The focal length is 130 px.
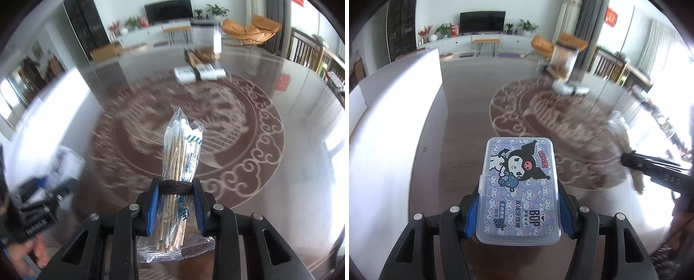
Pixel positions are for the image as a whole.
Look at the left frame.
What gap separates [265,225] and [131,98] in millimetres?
288

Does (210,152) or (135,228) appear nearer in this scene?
(135,228)

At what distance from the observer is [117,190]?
0.161 m

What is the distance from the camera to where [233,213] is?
6.8 centimetres

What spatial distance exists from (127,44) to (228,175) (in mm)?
3203

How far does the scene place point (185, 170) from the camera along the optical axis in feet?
0.360

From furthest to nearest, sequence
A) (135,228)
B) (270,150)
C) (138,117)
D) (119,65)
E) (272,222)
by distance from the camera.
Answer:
(119,65) > (138,117) > (270,150) > (272,222) > (135,228)

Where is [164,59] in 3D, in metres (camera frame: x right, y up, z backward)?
(-0.031, 0.272, -0.341)

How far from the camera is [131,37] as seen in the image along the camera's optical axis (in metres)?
1.961

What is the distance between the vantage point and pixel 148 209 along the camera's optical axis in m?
0.075

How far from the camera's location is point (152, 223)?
0.072m

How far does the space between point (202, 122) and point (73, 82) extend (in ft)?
1.256

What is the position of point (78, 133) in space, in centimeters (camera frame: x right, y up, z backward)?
(-21.2, 3.2, -23.6)

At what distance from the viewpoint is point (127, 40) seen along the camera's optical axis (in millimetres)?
2020

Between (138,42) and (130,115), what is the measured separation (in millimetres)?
2924

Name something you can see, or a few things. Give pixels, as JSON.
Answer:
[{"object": "clear jar", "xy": [207, 43]}]

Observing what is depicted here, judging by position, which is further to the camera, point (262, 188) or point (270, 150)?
point (270, 150)

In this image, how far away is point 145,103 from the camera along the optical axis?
0.781 feet
